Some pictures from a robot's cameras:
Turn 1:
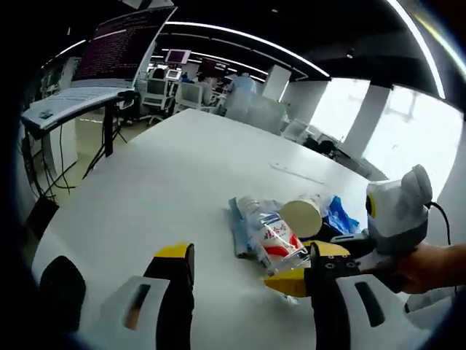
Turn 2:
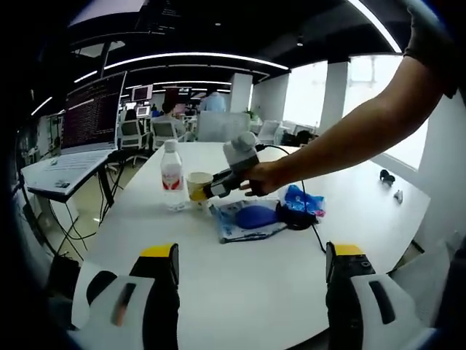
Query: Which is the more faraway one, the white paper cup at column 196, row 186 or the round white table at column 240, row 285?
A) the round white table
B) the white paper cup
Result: B)
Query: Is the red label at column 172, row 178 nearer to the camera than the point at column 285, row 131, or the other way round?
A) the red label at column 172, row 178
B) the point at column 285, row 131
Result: A)
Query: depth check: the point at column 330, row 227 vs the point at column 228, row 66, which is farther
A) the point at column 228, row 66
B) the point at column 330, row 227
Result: A)
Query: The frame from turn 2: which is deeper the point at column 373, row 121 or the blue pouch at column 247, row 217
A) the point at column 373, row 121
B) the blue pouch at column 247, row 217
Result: B)
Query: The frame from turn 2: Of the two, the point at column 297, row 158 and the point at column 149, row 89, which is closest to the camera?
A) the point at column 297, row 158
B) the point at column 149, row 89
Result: A)
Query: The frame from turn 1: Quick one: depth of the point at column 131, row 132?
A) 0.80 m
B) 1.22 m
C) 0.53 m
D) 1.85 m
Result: D)
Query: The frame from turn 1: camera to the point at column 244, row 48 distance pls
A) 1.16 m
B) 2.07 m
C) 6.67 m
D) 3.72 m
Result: D)
